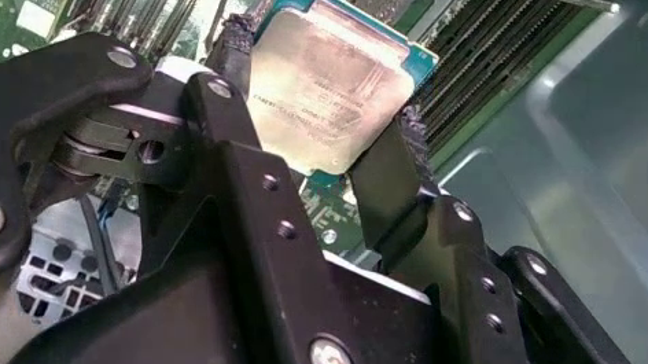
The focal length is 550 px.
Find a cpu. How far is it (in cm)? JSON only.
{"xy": [342, 73], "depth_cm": 14.0}
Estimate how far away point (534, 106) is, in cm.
22.4
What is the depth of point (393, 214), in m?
0.131
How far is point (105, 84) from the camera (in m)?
0.095
